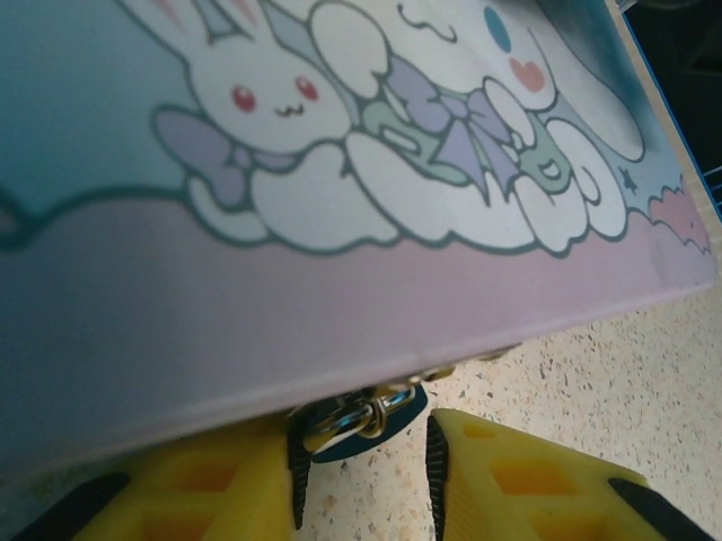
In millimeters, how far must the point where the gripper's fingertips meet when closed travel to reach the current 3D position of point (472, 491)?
37

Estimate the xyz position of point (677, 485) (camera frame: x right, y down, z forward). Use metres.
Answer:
(0.147, 0.100, 0.202)

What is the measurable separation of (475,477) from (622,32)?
1.855 feet

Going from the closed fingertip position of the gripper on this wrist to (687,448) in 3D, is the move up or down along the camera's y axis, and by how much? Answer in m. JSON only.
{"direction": "down", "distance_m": 0.057}

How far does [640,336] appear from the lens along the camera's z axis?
234 mm

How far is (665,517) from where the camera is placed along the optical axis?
5.4 centimetres

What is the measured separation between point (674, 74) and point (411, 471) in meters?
0.604

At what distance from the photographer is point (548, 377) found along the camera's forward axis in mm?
172

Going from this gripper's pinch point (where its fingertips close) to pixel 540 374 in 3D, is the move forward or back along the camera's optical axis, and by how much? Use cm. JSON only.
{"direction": "forward", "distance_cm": 7.6}

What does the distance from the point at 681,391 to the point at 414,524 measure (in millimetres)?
208

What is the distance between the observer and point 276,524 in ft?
0.213

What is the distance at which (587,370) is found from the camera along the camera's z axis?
0.191 metres

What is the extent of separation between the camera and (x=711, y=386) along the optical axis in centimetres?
27.0

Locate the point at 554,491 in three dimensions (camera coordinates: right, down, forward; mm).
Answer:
(29, 33, 65)

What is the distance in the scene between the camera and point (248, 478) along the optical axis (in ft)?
0.207

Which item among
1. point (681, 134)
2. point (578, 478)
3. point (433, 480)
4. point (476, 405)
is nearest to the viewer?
point (578, 478)

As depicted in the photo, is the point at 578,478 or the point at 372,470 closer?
the point at 578,478

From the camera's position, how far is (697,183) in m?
0.433

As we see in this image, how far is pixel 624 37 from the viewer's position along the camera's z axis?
1.536 ft

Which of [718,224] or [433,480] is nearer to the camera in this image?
[433,480]

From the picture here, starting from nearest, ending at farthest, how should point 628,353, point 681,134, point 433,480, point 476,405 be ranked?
point 433,480
point 476,405
point 628,353
point 681,134

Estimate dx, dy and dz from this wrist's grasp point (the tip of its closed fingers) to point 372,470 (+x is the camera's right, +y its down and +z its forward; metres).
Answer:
(0.002, 0.018, 0.020)

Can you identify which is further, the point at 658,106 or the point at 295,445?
the point at 658,106

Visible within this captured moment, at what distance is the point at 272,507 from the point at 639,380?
0.217m

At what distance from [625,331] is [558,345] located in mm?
68

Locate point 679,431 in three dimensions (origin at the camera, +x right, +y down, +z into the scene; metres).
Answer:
(0.164, 0.083, 0.223)

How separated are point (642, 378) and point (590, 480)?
19.3 centimetres
